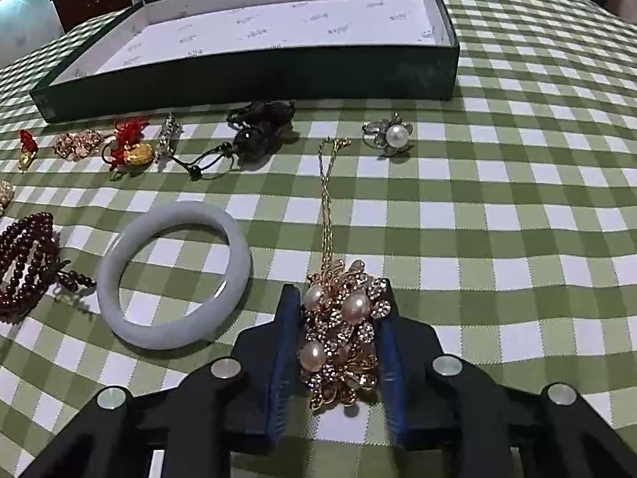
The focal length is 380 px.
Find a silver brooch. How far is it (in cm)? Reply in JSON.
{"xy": [391, 135], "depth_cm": 17.8}
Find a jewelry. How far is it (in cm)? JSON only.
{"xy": [201, 323], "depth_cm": 12.5}
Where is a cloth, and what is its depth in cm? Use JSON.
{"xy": [601, 222], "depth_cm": 14.3}
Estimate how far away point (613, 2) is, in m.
1.126
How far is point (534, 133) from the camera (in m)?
0.189
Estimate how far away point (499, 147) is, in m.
0.183
